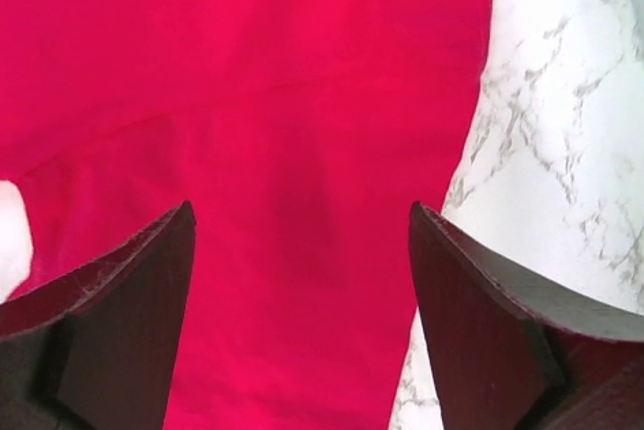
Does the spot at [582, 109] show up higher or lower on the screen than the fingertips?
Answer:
higher
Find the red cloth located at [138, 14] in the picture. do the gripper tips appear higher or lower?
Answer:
lower
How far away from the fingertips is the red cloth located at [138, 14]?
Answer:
14.7 cm
